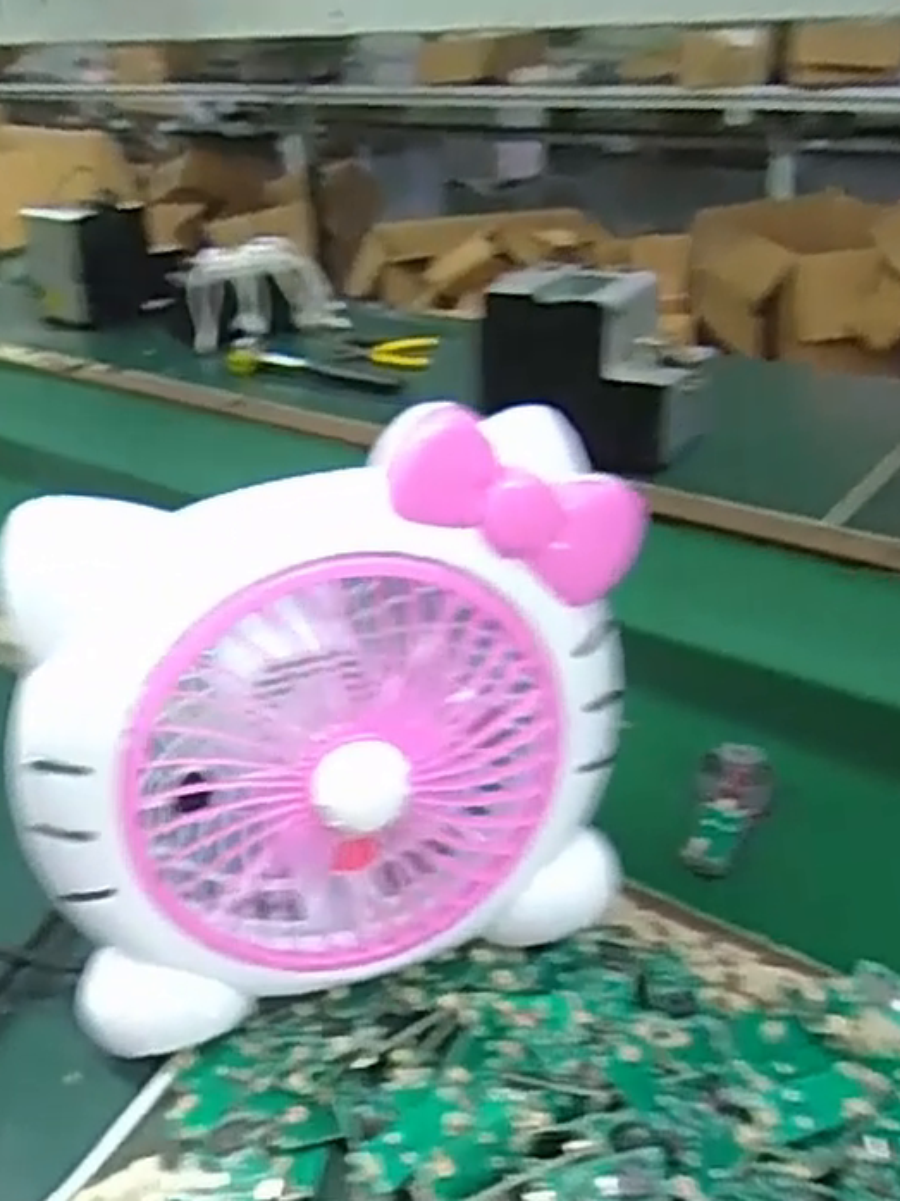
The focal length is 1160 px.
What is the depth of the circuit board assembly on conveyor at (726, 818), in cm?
63.3
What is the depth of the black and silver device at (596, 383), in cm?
109.3
